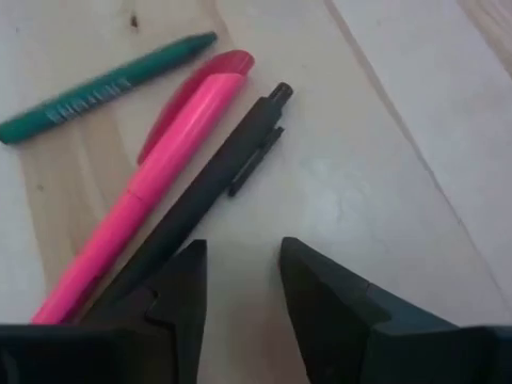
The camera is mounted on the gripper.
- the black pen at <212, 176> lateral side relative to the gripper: left
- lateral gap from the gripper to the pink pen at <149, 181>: 3.1 centimeters left
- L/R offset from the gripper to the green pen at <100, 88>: 5.1 centimeters left
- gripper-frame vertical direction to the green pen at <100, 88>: up
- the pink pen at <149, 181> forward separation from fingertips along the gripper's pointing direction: 1.0 centimeters
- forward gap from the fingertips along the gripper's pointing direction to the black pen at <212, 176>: 1.2 centimeters
